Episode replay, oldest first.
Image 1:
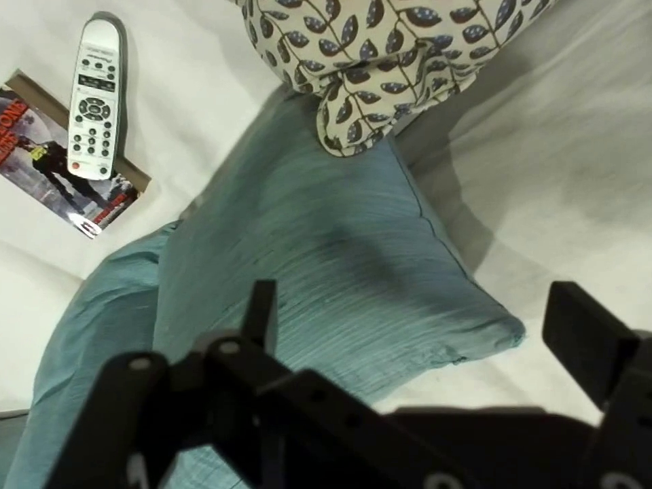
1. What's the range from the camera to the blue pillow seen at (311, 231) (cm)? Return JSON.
{"estimate_cm": 34.6}
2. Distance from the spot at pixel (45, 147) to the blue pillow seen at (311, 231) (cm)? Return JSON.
{"estimate_cm": 36.7}
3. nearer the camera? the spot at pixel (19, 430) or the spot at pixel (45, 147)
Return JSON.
{"estimate": "spot at pixel (45, 147)"}
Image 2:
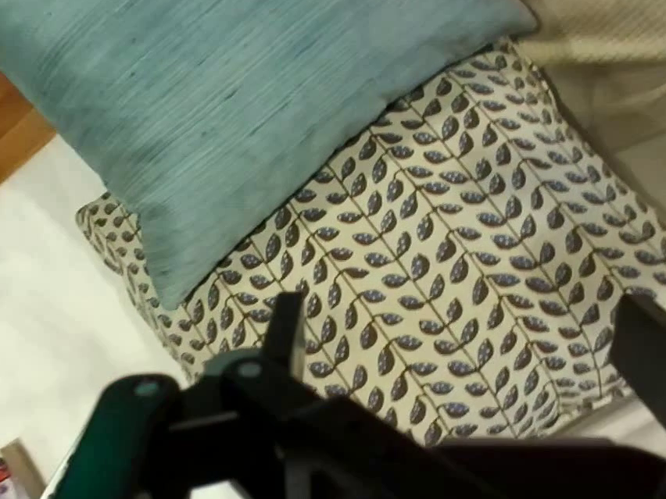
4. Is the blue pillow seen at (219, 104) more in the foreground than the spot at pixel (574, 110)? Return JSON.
{"estimate": true}
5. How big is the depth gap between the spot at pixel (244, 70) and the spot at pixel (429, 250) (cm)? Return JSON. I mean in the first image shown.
{"estimate_cm": 19.0}
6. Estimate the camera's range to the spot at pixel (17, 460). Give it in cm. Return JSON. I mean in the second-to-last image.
{"estimate_cm": 57.5}
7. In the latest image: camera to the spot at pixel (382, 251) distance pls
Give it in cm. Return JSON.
{"estimate_cm": 44.0}
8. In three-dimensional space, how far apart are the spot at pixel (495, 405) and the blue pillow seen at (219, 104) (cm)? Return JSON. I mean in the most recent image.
{"estimate_cm": 28.0}
